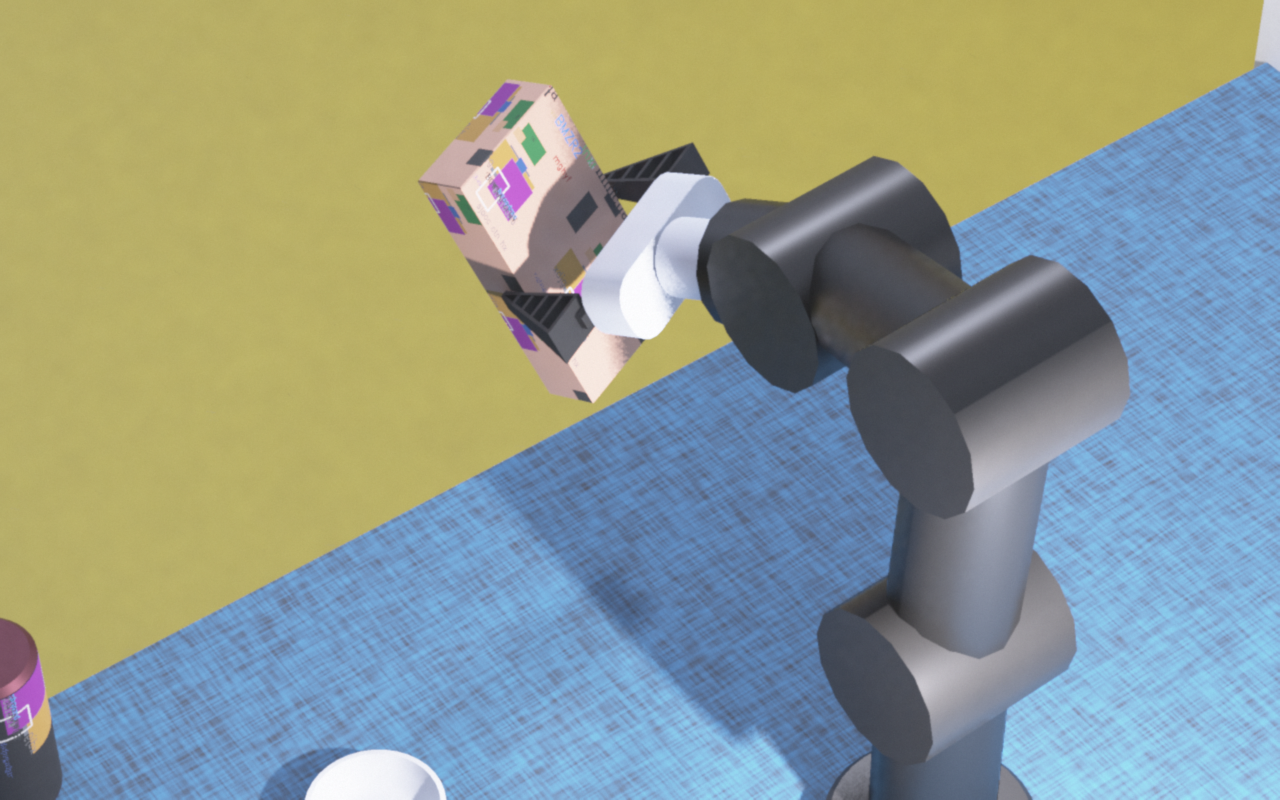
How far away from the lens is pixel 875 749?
1.969 metres

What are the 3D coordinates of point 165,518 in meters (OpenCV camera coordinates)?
(-0.433, 0.108, 3.195)

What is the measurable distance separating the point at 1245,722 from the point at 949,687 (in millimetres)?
335

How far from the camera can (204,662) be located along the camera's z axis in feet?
7.085

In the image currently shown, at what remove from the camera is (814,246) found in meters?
1.892

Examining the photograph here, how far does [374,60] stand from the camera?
3643mm

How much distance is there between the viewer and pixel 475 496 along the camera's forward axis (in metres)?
2.255

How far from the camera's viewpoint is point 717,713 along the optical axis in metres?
2.128

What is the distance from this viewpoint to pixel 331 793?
2.073 meters

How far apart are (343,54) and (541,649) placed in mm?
1592

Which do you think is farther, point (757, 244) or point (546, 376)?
point (546, 376)

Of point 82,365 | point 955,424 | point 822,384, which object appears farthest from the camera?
point 82,365

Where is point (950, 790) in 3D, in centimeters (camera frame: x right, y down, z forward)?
(17.3, 21.8, 194.8)

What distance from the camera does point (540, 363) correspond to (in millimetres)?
2109

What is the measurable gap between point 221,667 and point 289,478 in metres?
1.078

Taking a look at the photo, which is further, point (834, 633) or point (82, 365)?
point (82, 365)

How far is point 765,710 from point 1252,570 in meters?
0.330

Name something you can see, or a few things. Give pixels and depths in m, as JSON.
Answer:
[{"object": "box", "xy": [532, 221], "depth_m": 2.047}]
